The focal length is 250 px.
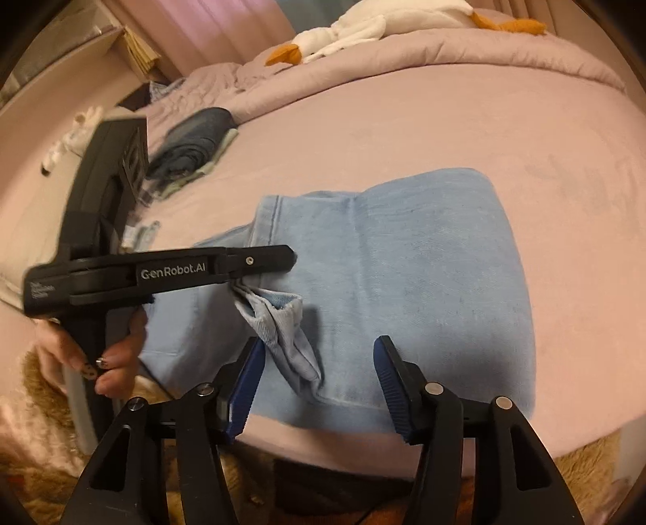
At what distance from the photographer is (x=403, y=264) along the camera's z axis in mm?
175

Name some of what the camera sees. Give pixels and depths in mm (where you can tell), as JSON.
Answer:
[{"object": "hems", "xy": [279, 318], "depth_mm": 139}, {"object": "jeans", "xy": [424, 275], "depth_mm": 164}, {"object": "white plush goose", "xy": [363, 28]}]

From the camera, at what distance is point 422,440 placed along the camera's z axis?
0.060 meters

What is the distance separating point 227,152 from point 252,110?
5.99 inches

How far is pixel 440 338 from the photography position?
13.9 cm

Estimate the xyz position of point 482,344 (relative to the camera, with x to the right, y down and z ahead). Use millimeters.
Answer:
(98, 40, 124)

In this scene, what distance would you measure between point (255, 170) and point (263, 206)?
16.1cm

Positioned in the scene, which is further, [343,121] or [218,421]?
[343,121]

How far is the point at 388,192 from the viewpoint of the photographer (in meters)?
0.209

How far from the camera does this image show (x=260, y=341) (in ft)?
0.357

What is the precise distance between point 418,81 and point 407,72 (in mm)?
70

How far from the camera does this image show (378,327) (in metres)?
0.160

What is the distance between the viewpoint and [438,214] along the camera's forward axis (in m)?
0.180

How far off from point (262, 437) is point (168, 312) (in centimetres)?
20.3

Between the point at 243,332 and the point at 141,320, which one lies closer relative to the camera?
the point at 141,320

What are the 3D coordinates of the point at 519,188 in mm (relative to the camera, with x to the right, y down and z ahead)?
(178, -80, 161)

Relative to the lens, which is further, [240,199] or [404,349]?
[240,199]

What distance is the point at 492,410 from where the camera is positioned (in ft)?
0.194
